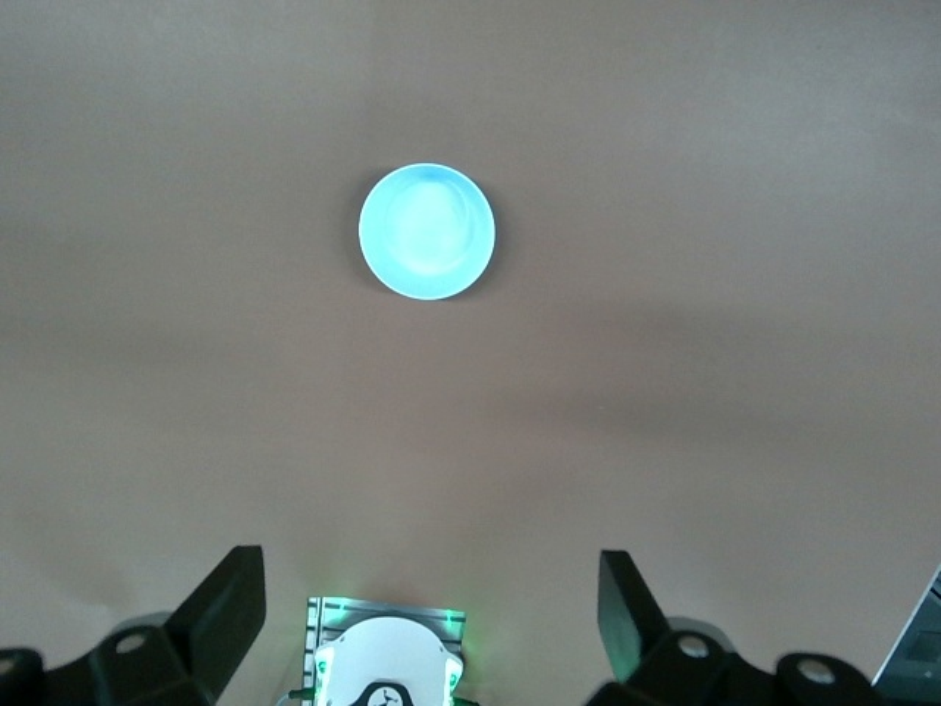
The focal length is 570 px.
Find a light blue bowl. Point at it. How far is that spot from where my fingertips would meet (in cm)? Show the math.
Where the fingertips would meet: pixel (436, 562), depth ≈ 16.4 cm
Light blue bowl: pixel (427, 219), depth ≈ 54.0 cm
Ahead = object depth − fingertip depth = 54.0 − 16.4 = 37.6 cm
Right of the fingertips ≈ -3.4 cm
Down from the fingertips ≈ -18.8 cm
Straight-line distance = √(ahead² + right² + down²) = √(37.6² + (-3.4)² + (-18.8)²) = 42.2 cm
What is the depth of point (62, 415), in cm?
60.0
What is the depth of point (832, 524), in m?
0.68
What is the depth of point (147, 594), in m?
0.69
